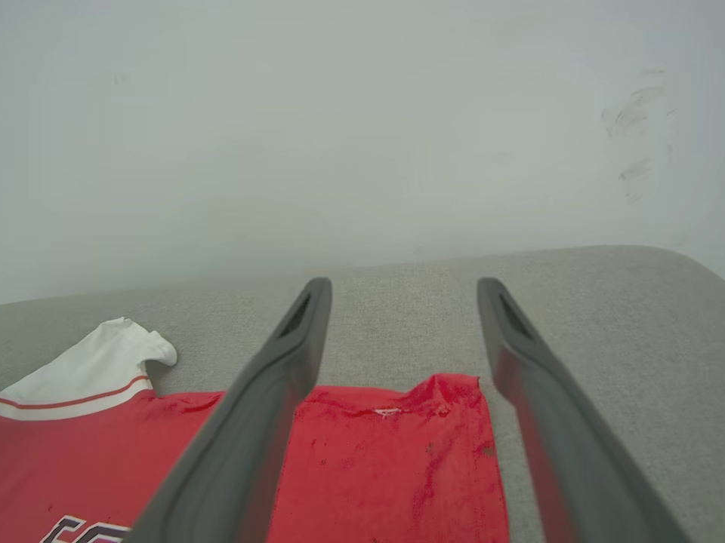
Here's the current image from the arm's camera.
i need the depth for point (677, 372)
I need it in inches. Format: JSON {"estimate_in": 10.0}
Could you estimate how far point (676, 142) is from the camera, in inches? Format: JSON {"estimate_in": 19.6}
Pick the farther one: point (496, 433) or point (162, 205). Format: JSON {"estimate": "point (162, 205)"}
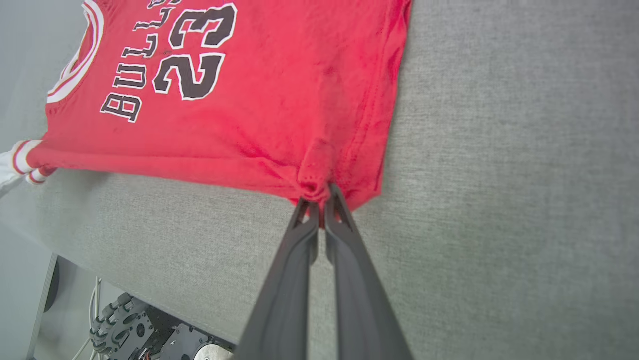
i need the depth for point (241, 41)
I need it in inches. Format: JSON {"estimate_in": 7.6}
Could you estimate how far point (425, 289) is from the camera, in inches? Format: JSON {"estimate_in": 5.1}
Pick the farther one: point (521, 92) or point (125, 180). Format: JSON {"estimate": "point (125, 180)"}
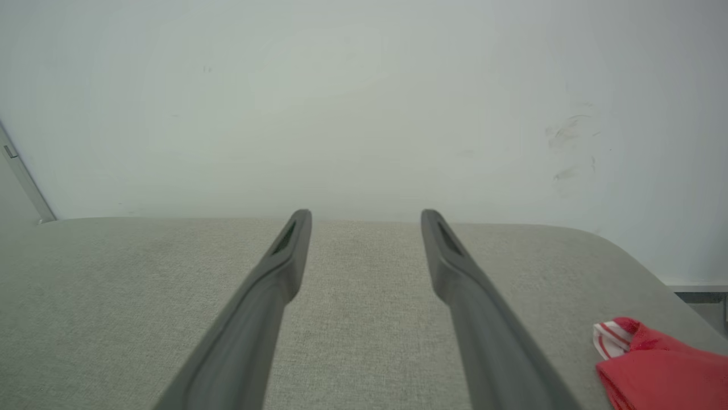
i need the depth for point (592, 103)
I need it in inches. Format: JSON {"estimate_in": 20.5}
Could you estimate how far point (222, 124) is from the camera, in inches? Format: JSON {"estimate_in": 24.3}
Pick the farther one: point (163, 132) or point (587, 254). Format: JSON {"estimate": "point (163, 132)"}
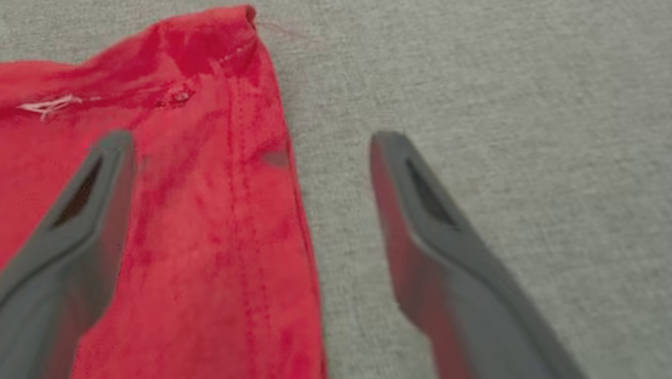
i need the depth for point (261, 358)
I need it in inches. Format: JSON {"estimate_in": 5.7}
Could you estimate how far point (611, 123) is from the camera, in inches? Format: JSON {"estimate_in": 7.6}
